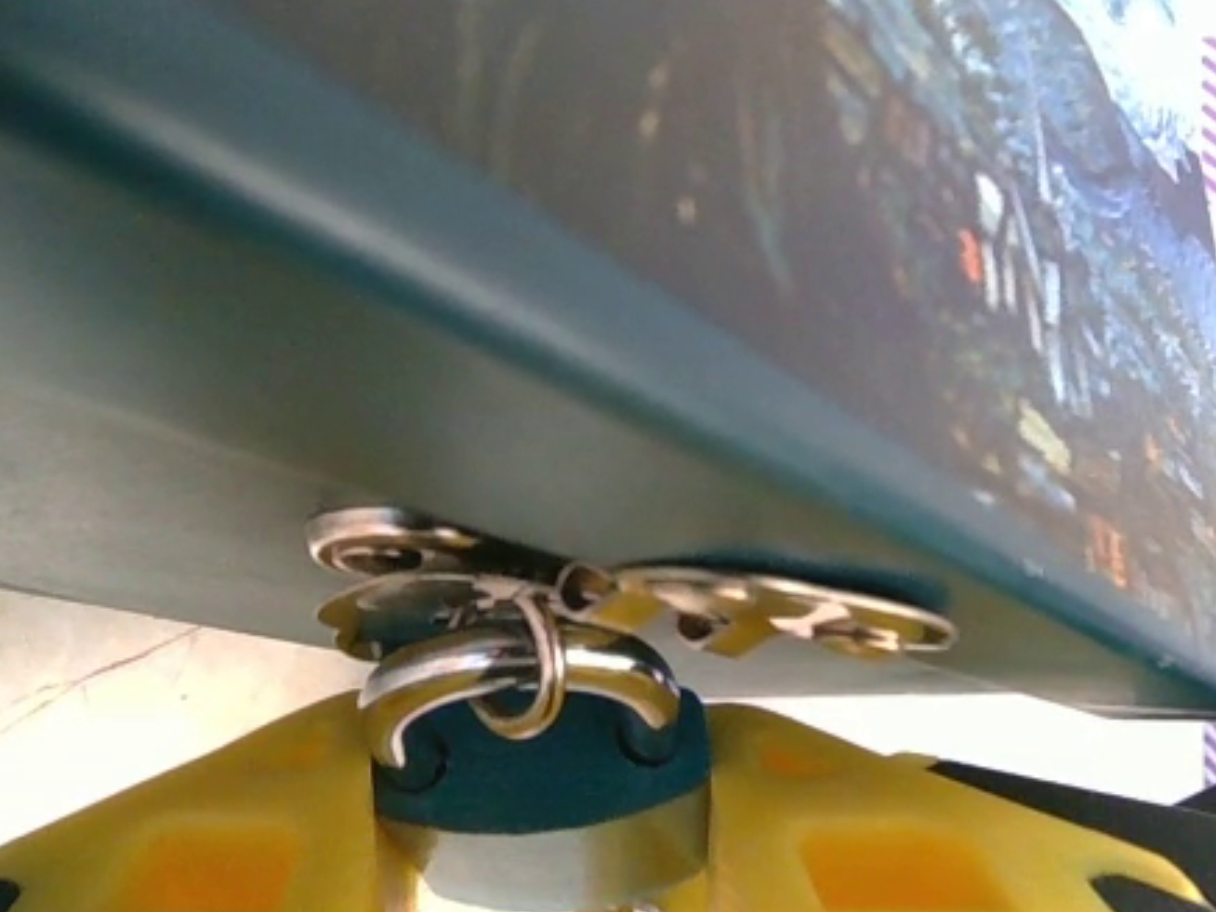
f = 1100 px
**Question:** How wide does the tiny padlock measure? Measure in centimetres.
**Answer:** 2.4 centimeters

**Question:** depth from camera for the tiny padlock
Measure in centimetres.
**Answer:** 7.7 centimeters

